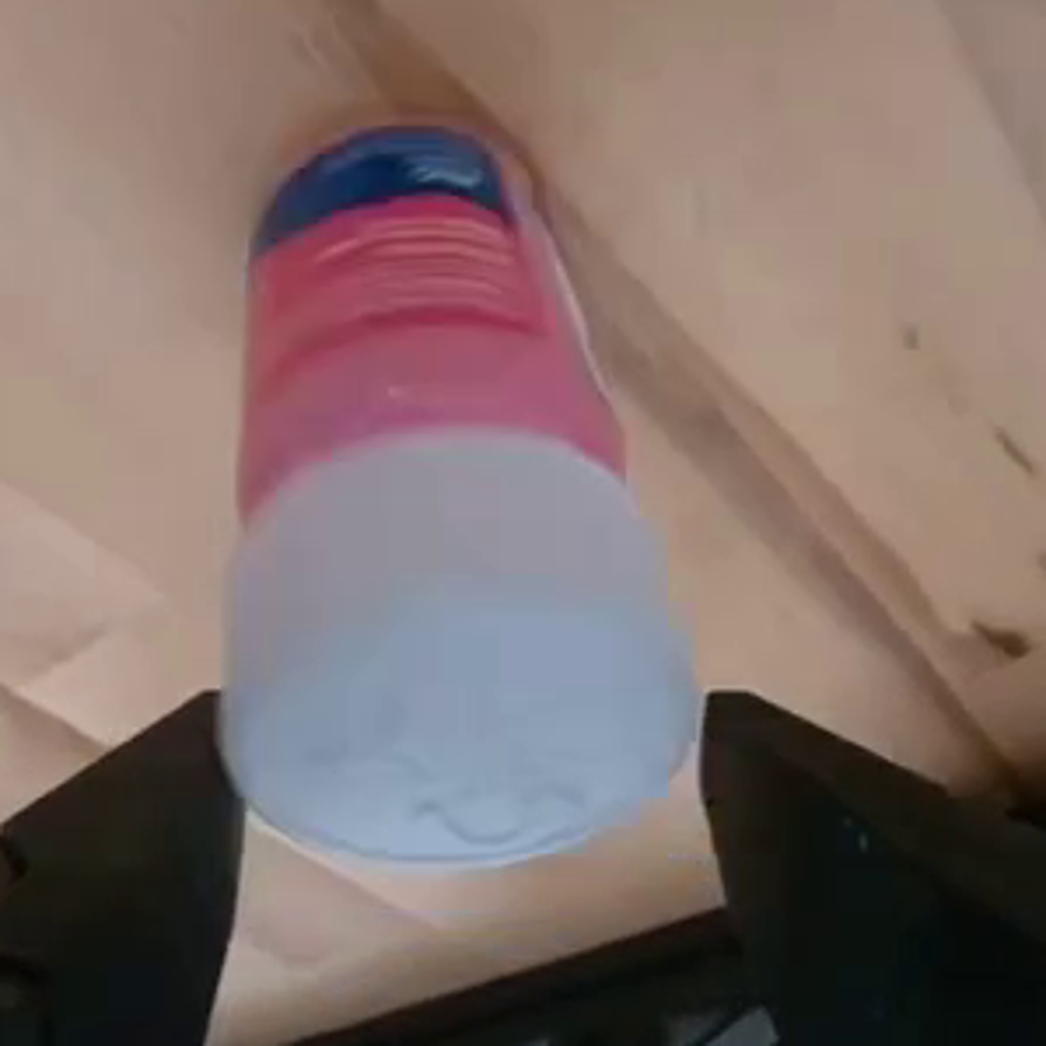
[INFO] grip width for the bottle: 3.5 cm
